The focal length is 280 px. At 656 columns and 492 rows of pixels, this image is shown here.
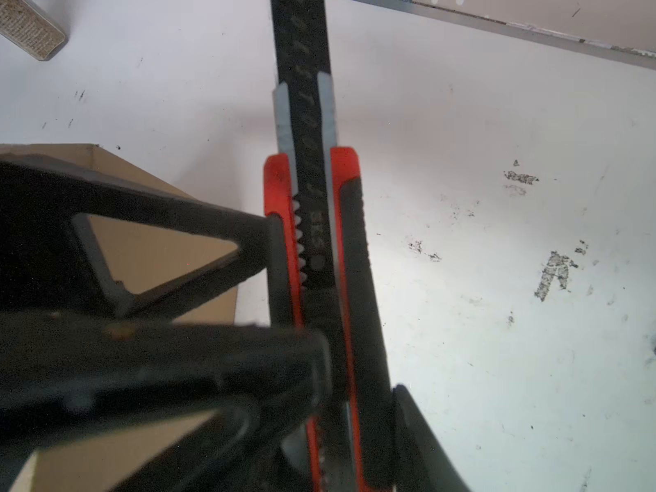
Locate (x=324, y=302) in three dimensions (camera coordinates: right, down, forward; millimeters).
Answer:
(-1, 15, 81)

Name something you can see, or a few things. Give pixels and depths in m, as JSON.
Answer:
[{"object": "utility knife", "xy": [316, 238], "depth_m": 0.083}]

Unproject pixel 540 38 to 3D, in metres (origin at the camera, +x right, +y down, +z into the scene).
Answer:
(0.235, -0.215, 0.293)

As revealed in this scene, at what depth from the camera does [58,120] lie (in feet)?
1.220

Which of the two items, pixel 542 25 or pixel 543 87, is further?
pixel 542 25

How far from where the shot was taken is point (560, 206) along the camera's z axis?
25.6 centimetres

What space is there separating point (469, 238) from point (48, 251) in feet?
0.941

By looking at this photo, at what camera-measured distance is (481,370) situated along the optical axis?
24.7 centimetres

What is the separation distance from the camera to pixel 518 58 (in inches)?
11.25

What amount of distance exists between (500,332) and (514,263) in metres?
0.062

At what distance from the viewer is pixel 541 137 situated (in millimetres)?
269

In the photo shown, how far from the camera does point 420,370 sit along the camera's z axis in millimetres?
255

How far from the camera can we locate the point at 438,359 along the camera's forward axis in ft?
0.834

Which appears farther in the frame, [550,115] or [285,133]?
[550,115]

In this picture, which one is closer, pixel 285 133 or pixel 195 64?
pixel 285 133

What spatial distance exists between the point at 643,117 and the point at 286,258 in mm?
384

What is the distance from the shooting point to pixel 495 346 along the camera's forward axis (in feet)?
0.814

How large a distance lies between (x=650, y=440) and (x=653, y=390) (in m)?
0.037
